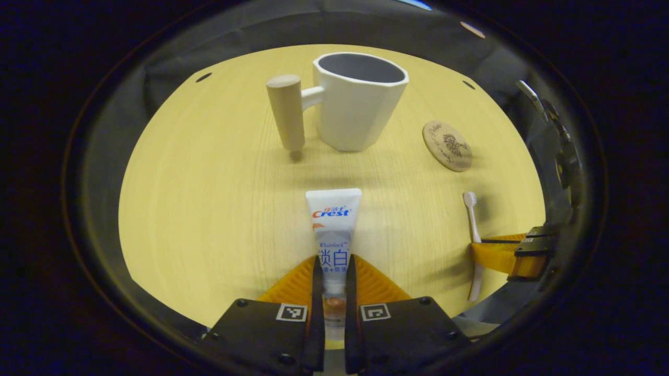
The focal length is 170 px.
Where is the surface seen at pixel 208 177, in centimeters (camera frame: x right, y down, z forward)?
(-13.5, -1.4, 13.9)

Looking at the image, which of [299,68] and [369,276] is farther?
[299,68]

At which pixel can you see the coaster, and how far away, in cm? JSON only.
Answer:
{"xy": [447, 146], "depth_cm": 16.1}

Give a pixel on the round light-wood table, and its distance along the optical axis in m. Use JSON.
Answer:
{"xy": [209, 198], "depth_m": 0.133}

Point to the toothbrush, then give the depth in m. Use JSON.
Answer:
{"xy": [473, 219], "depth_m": 0.134}

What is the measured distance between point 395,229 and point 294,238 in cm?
8.7

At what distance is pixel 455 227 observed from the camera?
0.449ft

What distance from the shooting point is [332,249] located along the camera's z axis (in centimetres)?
11.7

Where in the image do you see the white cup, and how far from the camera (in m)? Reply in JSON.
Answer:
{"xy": [360, 102], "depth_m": 0.093}

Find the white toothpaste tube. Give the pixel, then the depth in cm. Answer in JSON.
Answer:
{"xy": [333, 219], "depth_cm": 12.3}

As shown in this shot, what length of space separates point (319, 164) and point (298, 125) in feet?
0.175

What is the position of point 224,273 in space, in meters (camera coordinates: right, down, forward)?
(-0.104, 0.091, 0.111)

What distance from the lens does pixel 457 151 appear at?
161 millimetres

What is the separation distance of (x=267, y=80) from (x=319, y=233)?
260 millimetres

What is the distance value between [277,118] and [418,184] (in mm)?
140

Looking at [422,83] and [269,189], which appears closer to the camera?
[269,189]

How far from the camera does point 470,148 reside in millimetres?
172

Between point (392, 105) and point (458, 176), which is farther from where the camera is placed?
point (458, 176)

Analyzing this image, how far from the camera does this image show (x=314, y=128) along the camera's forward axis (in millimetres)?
163

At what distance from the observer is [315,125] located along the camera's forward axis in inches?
6.50

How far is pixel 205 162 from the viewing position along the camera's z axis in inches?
5.67

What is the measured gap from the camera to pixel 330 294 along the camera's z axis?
105 mm
